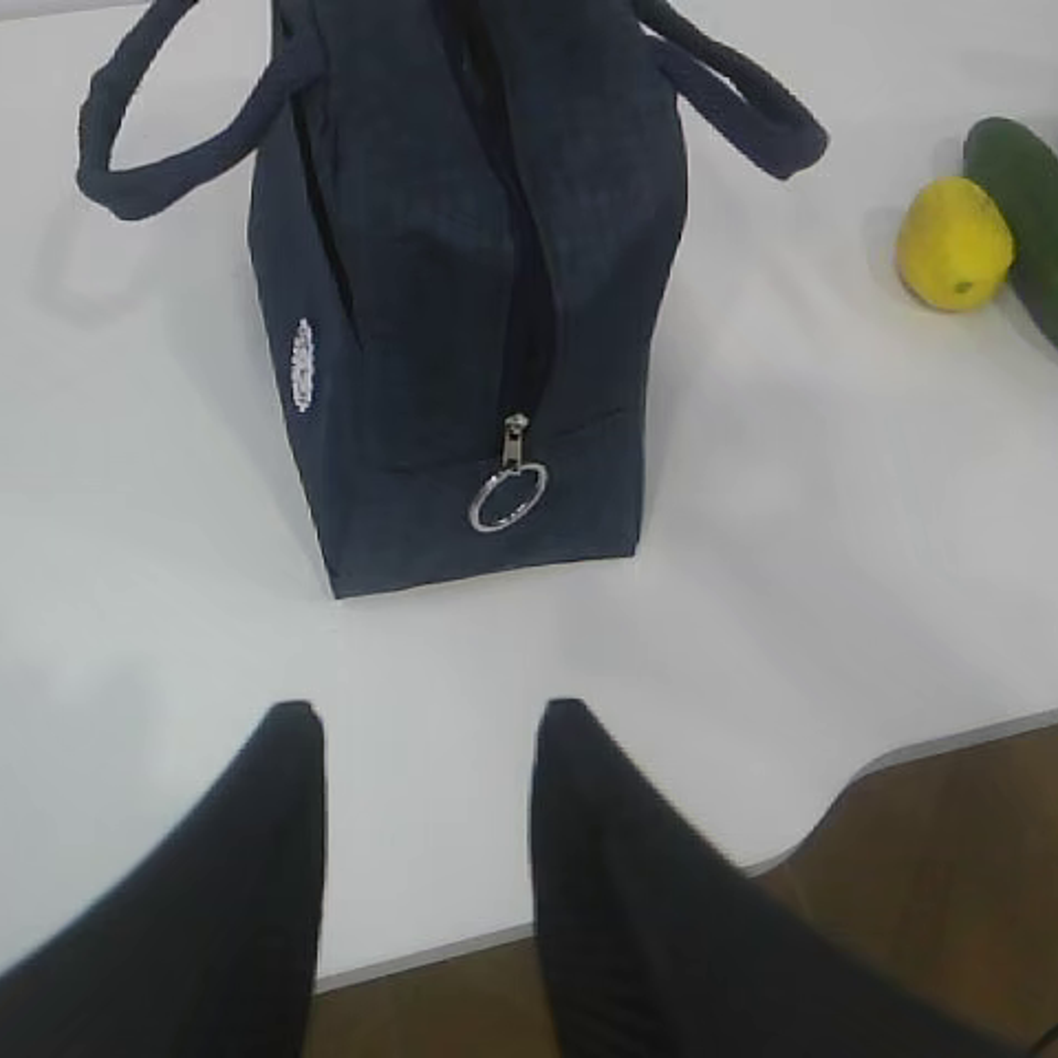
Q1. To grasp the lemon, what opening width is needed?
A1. 5.4 centimeters

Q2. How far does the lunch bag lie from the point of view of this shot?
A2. 30.3 centimeters

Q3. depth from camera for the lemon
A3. 48.2 centimeters

